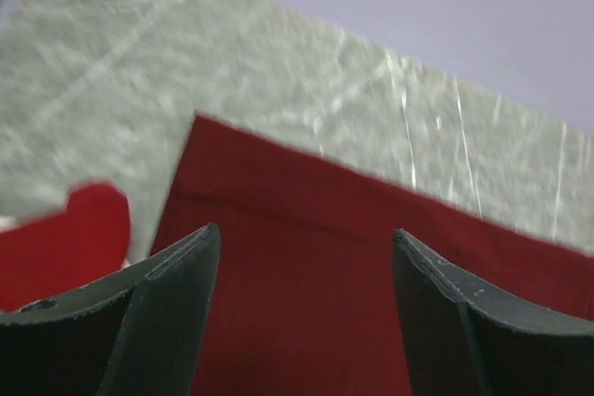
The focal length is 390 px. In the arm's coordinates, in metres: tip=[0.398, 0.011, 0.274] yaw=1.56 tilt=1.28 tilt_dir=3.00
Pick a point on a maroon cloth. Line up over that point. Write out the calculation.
Maroon cloth: at (303, 351)
Spot straight below the gripper: (206, 299)
Offset right in the picture ≈ 0.099 m
Offset up in the picture ≈ -0.045 m
Picture right, in the arm's axes = (cos(yaw), sin(yaw)) = (cos(1.56), sin(1.56)) = (0.011, 1.000)
Picture up, in the arm's axes = (-sin(yaw), cos(yaw)) = (-1.000, 0.011)
Move = offset right × picture right + offset up × picture up = 0.099 × (0.011, 1.000) + (-0.045) × (-1.000, 0.011) = (0.046, 0.099) m
New position = tip + move = (0.398, 0.011) + (0.046, 0.099) = (0.444, 0.110) m
Length of the move = √(0.046² + 0.099²) = 0.109 m
Lined up before the move (within 0.02 m)? 0.109 ≥ 0.02, so no
